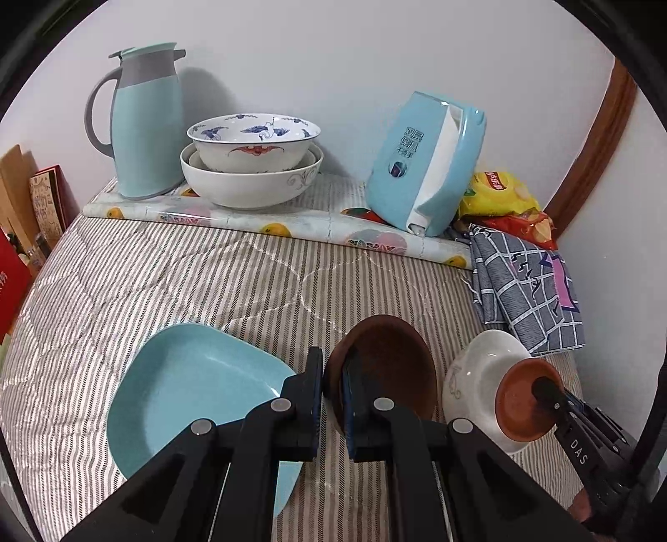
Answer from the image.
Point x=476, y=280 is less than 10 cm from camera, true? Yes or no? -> No
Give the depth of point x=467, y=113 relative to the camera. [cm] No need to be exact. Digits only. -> 19
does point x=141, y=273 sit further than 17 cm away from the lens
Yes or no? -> Yes
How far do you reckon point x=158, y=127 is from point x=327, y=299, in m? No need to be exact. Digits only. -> 0.33
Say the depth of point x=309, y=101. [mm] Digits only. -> 331
